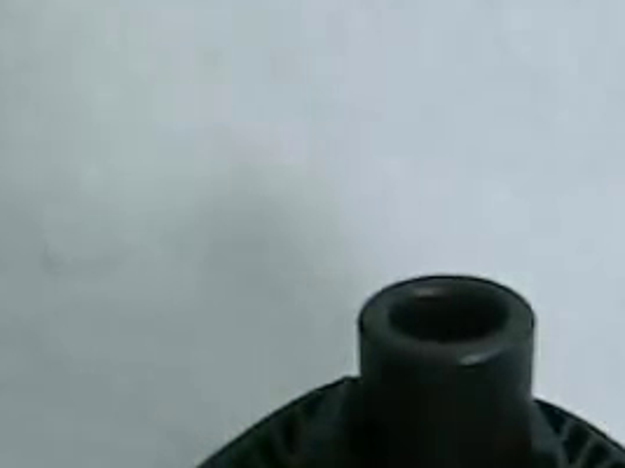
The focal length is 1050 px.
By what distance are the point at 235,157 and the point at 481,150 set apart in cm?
3.9

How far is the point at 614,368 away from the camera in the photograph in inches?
6.24

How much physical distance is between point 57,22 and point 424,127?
6.1 centimetres

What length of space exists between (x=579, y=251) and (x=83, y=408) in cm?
8.0

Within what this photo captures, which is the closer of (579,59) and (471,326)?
(471,326)

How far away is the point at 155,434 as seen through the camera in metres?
0.167

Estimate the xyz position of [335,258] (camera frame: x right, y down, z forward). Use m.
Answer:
(0.004, 0.004, 0.167)

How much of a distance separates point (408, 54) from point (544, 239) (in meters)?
0.037

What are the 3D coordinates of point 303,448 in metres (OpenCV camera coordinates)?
(-0.001, 0.023, 0.117)

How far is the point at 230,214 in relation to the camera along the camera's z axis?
6.71 inches

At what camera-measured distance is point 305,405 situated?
4.98 inches

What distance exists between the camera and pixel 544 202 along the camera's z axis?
16.4 cm

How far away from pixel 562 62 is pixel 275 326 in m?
0.062

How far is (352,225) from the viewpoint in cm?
16.8

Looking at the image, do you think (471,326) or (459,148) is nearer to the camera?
(471,326)

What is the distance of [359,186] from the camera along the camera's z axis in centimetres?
16.9

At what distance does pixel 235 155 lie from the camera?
0.564 feet

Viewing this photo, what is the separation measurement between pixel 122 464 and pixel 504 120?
8.0cm

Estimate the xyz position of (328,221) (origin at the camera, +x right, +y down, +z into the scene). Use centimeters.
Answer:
(0.3, -0.2, 16.8)

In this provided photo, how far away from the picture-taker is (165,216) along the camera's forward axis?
172mm
